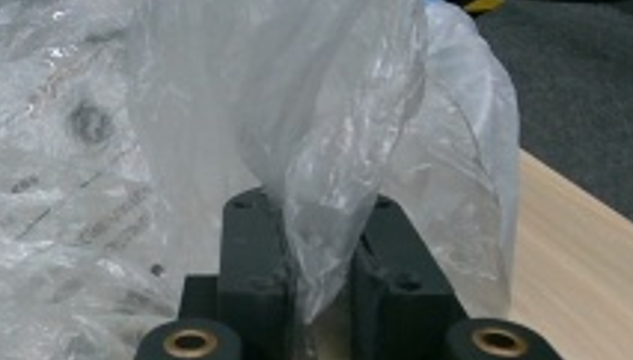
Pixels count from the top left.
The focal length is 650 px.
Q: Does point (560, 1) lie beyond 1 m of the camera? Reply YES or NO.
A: YES.
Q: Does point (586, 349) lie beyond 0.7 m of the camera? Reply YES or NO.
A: NO.
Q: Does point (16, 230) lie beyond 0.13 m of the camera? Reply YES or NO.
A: YES.
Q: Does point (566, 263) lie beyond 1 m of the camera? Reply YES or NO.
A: NO.
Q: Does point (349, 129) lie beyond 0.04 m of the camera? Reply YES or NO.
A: YES.
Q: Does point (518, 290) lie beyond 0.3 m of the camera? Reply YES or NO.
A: YES.
